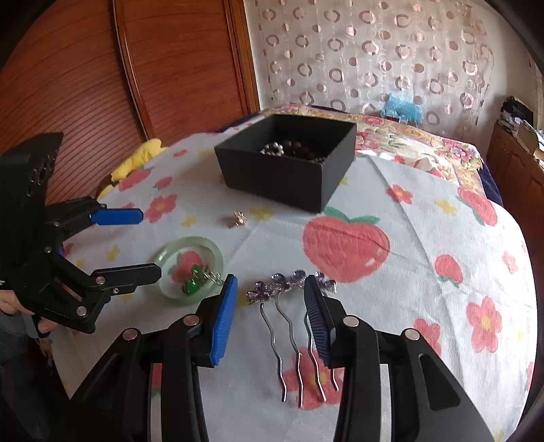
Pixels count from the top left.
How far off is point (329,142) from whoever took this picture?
Point (329,142) sits about 0.255 metres away.

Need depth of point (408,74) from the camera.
1.133 metres or so.

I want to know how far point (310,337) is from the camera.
About 0.125 metres.

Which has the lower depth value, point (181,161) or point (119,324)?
That would be point (119,324).

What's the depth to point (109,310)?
Estimated at 0.148 metres.

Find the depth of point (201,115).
Depth: 0.961 metres.

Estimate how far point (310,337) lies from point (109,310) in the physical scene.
About 0.187 metres apart.

